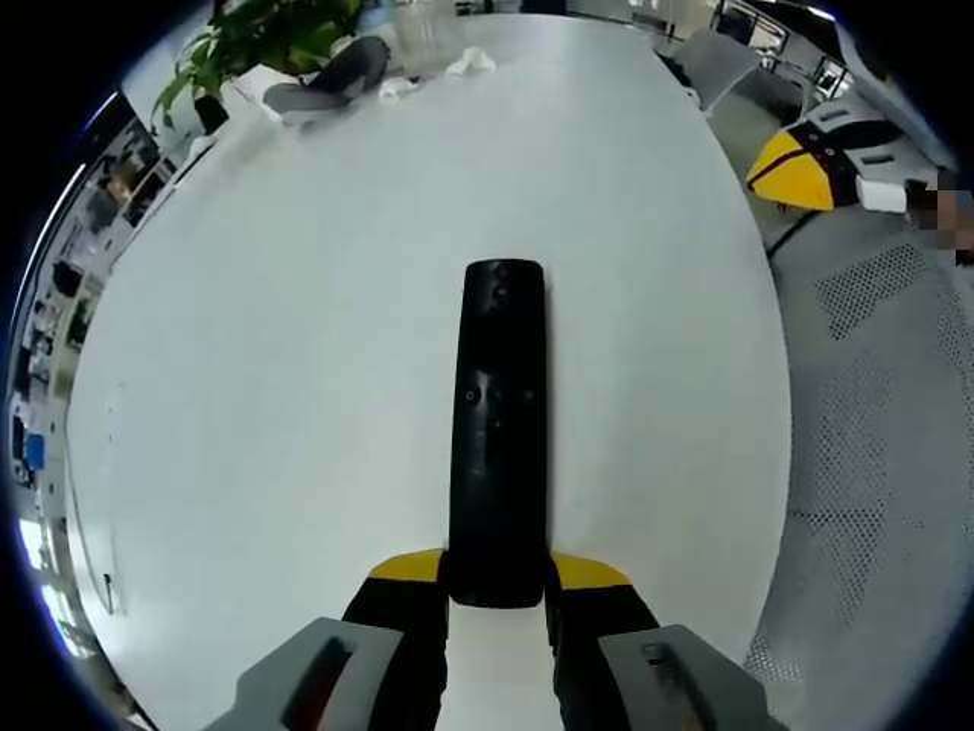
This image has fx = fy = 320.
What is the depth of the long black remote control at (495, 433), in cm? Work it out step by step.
True size ≈ 3.5 cm
Edge pixels: (452, 433), (547, 433)
Size in pixels = 547 - 452 = 95 px
Distance = focal length · true size / size in pixels = 320 · 3.5 / 95 = 11.8 cm
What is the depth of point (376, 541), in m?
0.125
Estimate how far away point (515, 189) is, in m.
0.175
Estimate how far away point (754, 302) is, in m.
0.151
